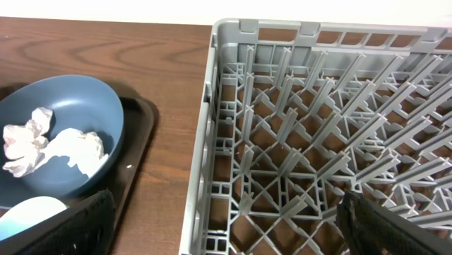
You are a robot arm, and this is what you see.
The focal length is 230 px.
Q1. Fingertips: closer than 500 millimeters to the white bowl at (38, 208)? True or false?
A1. true

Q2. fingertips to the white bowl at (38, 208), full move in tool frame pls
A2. left: 189 millimeters, down: 101 millimeters and forward: 102 millimeters

